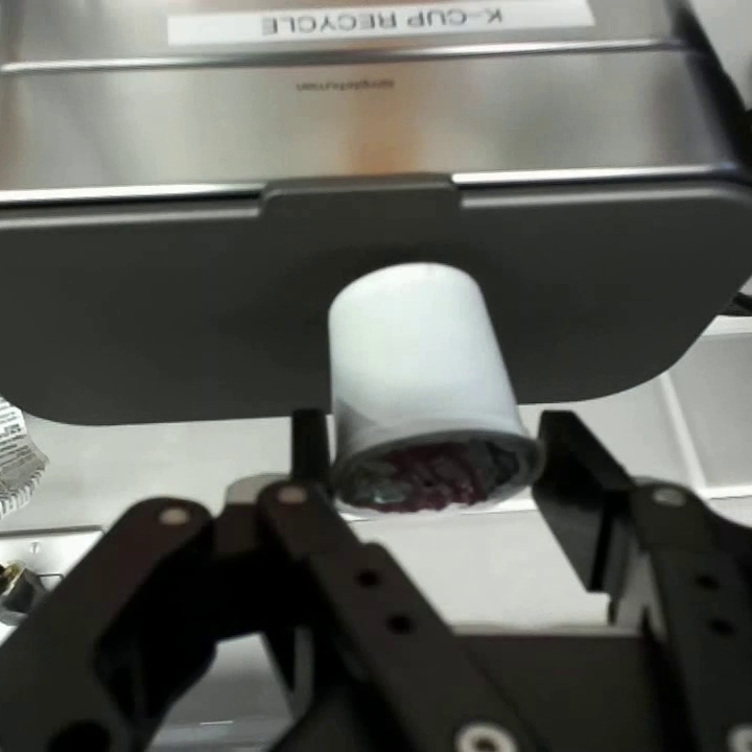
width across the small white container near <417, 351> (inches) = 1.5
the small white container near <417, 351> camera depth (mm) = 160
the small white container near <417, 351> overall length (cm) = 5.6
